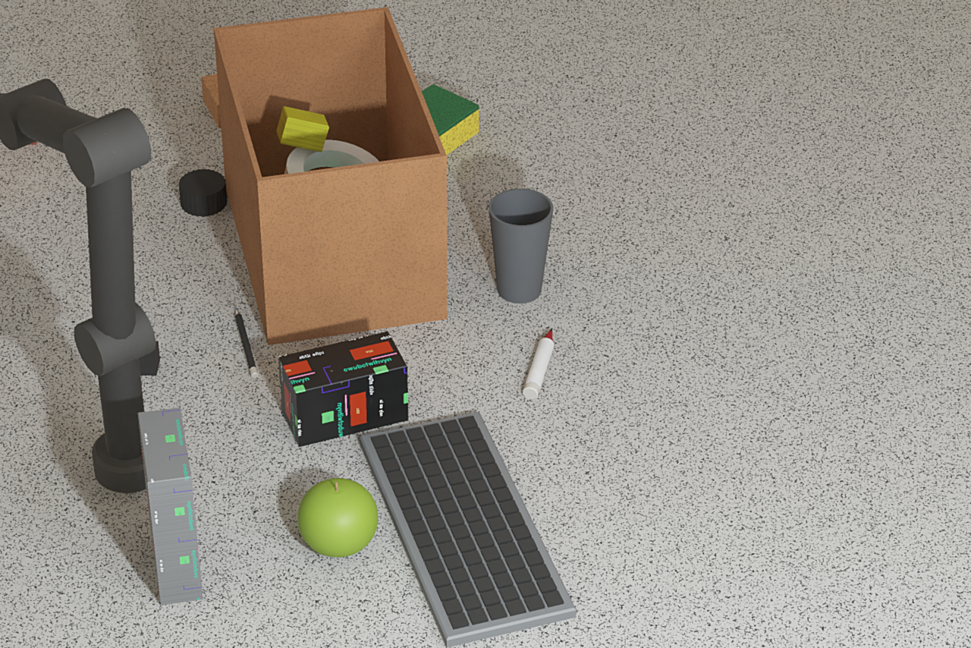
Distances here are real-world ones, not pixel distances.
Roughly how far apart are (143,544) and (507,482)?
0.369 m

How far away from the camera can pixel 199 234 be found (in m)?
2.803

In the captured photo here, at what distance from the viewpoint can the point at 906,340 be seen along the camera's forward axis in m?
2.664

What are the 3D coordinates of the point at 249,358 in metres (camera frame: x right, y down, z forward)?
(-0.253, 0.037, 2.621)

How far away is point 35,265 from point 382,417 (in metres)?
0.485

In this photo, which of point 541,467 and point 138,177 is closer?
point 541,467

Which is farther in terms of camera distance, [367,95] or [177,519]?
[367,95]

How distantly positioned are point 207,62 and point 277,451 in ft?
2.429

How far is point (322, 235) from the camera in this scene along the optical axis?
2574mm

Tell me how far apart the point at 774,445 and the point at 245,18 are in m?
1.022

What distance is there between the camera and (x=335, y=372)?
249.9cm

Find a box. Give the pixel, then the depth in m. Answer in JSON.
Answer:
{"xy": [171, 505], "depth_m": 2.267}

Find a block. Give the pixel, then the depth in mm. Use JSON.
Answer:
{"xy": [302, 129], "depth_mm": 2711}

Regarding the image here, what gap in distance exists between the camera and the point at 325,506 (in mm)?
2355

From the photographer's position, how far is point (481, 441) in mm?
2506

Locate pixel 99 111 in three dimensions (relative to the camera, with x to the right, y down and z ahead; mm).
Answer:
(-474, -261, 2995)

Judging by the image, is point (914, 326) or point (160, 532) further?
point (914, 326)

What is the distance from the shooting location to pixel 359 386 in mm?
2501

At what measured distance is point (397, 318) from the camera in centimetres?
266.9
